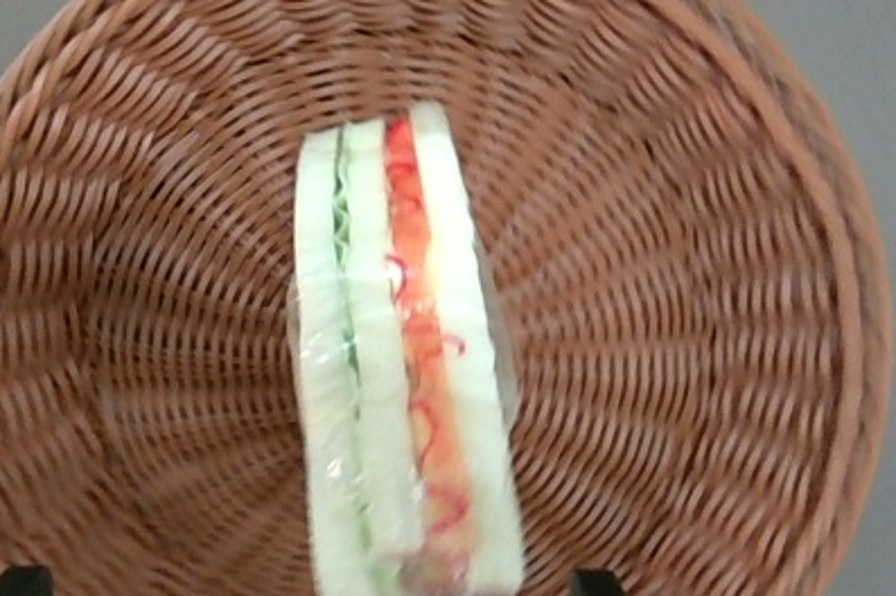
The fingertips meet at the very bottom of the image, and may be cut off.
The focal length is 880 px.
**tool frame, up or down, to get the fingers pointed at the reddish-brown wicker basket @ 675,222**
Shift up.

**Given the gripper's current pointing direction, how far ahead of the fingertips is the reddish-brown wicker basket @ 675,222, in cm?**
About 14.2cm, forward only.

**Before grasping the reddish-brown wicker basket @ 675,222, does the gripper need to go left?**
No

